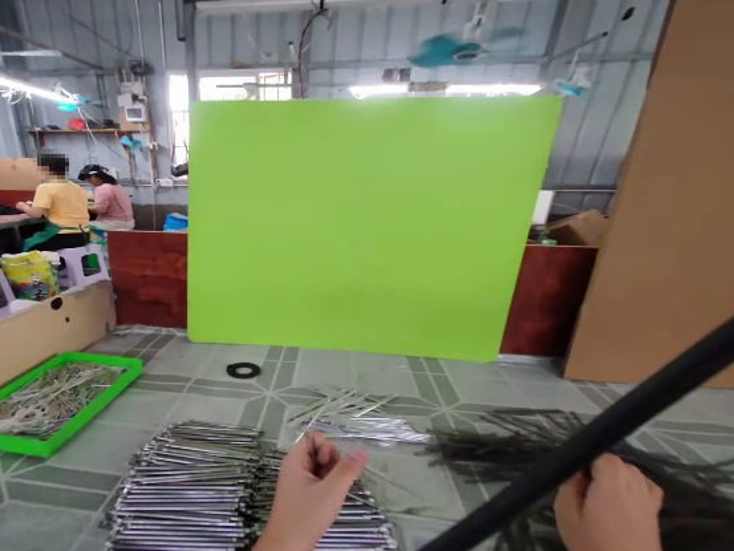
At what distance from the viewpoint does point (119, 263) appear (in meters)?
0.791

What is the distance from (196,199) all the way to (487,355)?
69.6 cm

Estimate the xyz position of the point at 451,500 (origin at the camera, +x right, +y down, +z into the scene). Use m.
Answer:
(0.087, 0.330, 0.484)

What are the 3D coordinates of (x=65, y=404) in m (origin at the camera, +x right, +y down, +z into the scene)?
(-0.426, 0.245, 0.498)

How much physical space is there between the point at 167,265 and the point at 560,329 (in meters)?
0.820

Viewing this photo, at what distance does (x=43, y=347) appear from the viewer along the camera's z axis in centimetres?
59.5

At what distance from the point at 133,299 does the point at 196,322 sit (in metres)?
0.169

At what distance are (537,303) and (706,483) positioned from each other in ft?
1.352

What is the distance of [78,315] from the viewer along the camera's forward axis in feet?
2.239

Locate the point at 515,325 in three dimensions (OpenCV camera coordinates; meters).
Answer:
(0.281, 0.136, 0.932)

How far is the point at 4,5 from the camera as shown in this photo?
3146mm

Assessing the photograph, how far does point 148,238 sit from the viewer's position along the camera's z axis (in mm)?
771

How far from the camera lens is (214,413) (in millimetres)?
568

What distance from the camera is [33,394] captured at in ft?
1.662

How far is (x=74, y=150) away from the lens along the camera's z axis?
361.6cm

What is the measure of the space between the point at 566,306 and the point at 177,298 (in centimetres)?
77.6

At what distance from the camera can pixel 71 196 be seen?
257.6cm
